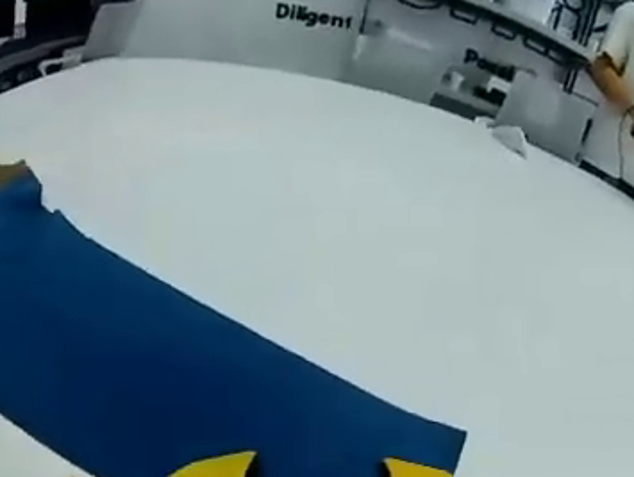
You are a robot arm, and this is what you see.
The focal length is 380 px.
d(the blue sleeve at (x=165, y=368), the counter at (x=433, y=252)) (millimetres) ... 226
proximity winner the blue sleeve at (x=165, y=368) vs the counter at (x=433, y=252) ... blue sleeve
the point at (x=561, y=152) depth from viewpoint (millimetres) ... 1763
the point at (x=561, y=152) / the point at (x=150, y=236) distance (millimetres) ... 2177
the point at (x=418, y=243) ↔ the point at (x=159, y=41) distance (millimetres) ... 2677
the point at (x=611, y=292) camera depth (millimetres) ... 331
